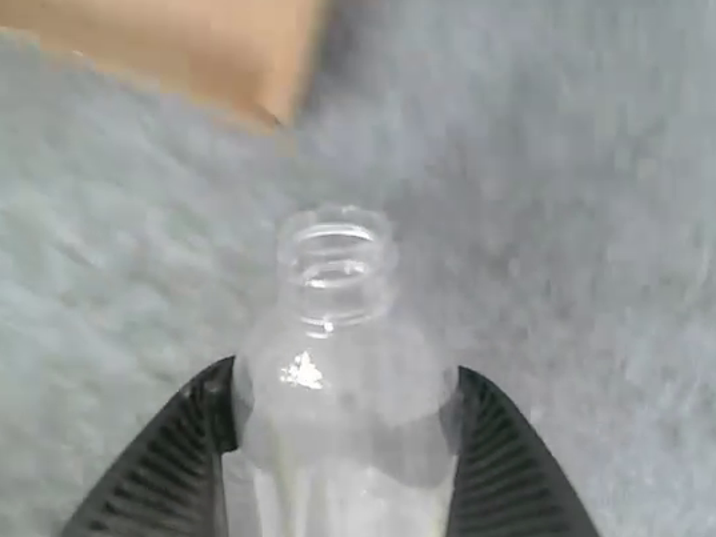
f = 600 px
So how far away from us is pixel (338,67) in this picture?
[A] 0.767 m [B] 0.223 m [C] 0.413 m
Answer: B
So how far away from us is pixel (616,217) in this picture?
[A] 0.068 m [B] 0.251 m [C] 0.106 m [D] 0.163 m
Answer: B
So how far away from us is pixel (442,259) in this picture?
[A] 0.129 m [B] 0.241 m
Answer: B
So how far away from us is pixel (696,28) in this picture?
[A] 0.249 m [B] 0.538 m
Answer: A
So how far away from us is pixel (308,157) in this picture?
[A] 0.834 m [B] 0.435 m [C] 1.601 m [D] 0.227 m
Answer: D
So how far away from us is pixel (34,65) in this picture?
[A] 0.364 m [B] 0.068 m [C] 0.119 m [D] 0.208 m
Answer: D
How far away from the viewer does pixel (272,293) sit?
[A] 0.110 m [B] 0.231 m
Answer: B
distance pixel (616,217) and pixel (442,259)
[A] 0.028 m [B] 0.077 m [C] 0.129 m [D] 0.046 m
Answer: B
